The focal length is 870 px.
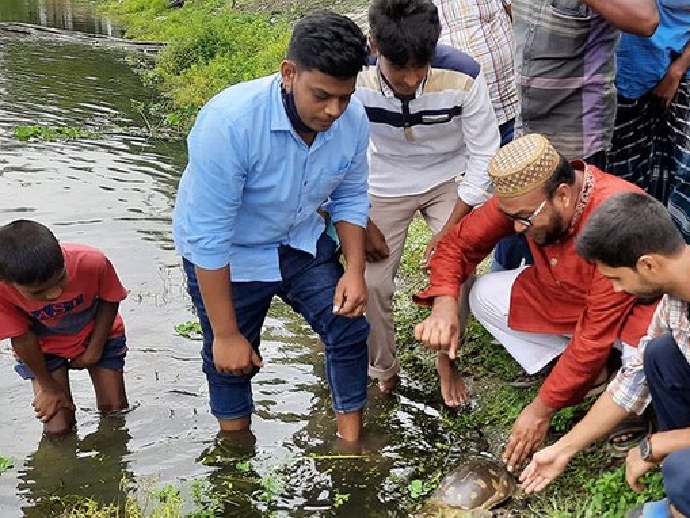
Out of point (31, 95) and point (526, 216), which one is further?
point (31, 95)

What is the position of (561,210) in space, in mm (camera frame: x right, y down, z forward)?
(867, -192, 3491)

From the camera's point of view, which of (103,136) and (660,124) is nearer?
(660,124)

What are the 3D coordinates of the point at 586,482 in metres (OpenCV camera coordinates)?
(0.95, 0.88, 3.45)

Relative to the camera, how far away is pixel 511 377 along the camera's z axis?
4372 mm

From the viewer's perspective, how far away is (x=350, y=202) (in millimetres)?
3790

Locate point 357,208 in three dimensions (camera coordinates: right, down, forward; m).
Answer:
(0.05, -0.22, 3.79)

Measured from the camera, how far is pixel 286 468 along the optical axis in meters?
4.00

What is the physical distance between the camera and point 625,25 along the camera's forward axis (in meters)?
3.54

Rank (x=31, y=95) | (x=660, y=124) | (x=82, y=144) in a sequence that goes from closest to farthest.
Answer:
(x=660, y=124) → (x=82, y=144) → (x=31, y=95)

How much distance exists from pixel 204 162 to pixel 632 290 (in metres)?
1.59

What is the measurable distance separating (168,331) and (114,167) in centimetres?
438

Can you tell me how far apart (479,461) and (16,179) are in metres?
6.85

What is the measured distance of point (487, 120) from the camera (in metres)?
4.06

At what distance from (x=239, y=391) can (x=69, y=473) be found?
0.92 m

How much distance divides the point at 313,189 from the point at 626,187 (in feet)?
4.13

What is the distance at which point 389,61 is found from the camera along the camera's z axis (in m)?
3.77

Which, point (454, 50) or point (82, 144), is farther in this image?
point (82, 144)

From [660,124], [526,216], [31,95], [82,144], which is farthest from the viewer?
[31,95]

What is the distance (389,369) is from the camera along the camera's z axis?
4501 mm

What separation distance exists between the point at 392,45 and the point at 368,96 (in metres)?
0.39

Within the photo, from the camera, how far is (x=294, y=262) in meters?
3.73

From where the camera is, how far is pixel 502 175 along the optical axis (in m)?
3.42
